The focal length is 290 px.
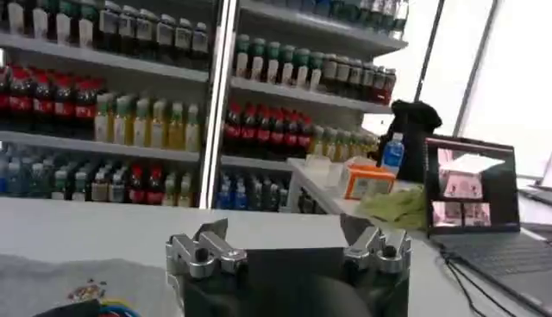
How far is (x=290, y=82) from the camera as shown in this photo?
55.17 inches

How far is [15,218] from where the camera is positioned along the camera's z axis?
0.44m

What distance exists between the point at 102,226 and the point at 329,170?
2.826ft

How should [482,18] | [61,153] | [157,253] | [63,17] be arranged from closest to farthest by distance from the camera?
1. [157,253]
2. [63,17]
3. [61,153]
4. [482,18]

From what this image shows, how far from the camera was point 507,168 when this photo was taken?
2.561 ft

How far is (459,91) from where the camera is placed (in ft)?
7.75

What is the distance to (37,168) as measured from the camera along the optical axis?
3.793 ft

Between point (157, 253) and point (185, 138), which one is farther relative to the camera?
point (185, 138)

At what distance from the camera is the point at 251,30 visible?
4.987 feet

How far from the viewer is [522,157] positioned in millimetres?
2633

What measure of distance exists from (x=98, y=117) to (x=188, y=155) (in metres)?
0.39

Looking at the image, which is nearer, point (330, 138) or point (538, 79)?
point (330, 138)

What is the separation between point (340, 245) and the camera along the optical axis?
21.70 inches

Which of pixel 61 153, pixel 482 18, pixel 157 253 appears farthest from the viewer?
pixel 482 18

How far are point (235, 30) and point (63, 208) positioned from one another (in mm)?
909

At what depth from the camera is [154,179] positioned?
4.218 feet

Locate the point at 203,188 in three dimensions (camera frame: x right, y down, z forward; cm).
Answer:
(-32.5, 10.5, 122.9)

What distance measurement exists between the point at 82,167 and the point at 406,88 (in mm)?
2093

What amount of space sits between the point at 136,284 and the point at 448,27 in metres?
2.65

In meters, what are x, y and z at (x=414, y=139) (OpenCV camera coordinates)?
(0.590, -0.108, 1.243)

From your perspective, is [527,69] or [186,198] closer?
[186,198]

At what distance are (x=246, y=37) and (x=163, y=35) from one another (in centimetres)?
35.4

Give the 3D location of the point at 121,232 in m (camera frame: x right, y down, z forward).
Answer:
(-0.256, 0.111, 0.459)
